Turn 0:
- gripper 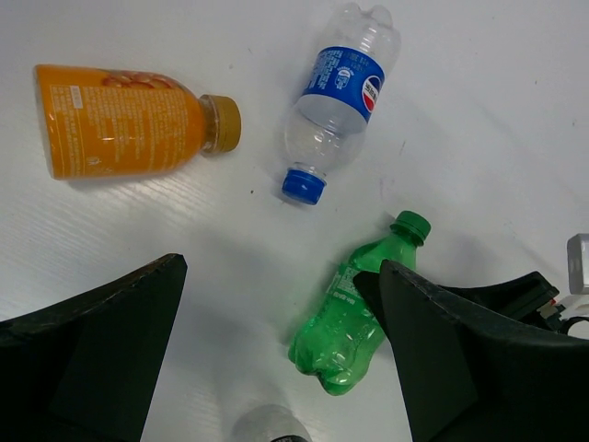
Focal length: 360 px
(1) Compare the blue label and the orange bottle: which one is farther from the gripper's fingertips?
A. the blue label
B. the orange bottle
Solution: A
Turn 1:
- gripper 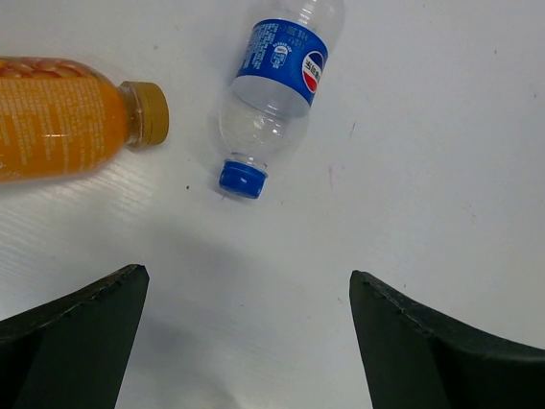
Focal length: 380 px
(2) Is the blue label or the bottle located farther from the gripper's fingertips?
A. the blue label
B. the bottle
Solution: A
